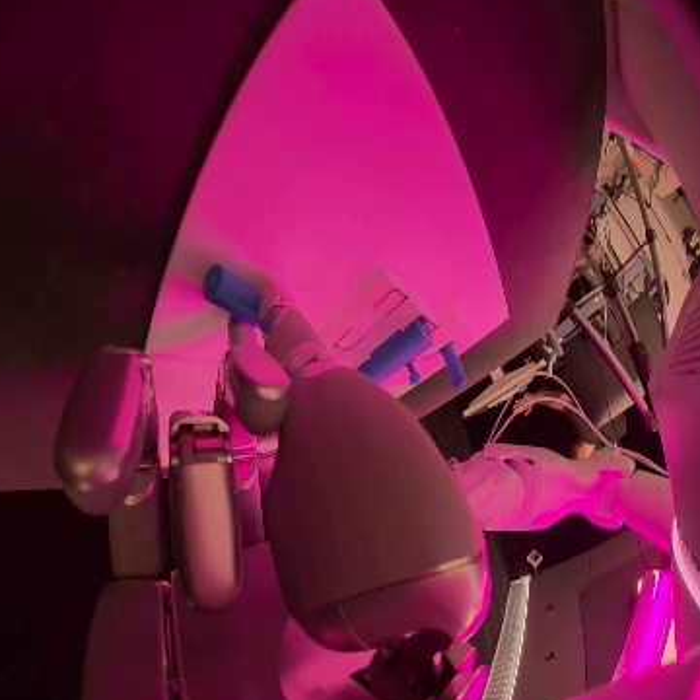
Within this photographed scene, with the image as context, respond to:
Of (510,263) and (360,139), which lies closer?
(360,139)

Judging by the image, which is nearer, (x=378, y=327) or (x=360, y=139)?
(x=360, y=139)

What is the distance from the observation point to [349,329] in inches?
7.18

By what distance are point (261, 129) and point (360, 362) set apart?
0.160 metres

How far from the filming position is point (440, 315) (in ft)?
0.810

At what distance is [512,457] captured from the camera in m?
0.374

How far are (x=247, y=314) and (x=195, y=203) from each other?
4.9cm

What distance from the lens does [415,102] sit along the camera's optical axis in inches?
3.53

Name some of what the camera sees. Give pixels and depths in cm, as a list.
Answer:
- board (331, 174): 10.0 cm

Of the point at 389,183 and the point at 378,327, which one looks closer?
the point at 389,183

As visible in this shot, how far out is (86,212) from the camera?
60 mm

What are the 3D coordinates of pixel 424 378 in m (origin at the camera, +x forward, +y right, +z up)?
(0.397, 0.115, -0.033)

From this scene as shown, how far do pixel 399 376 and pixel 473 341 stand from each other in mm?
130

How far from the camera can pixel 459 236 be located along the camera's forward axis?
16.9 cm

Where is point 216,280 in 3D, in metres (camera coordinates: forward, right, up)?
(0.103, -0.057, 0.025)

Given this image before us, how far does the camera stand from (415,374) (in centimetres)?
29.0

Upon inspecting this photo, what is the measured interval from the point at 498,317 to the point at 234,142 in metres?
0.360

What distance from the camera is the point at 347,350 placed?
19.9cm
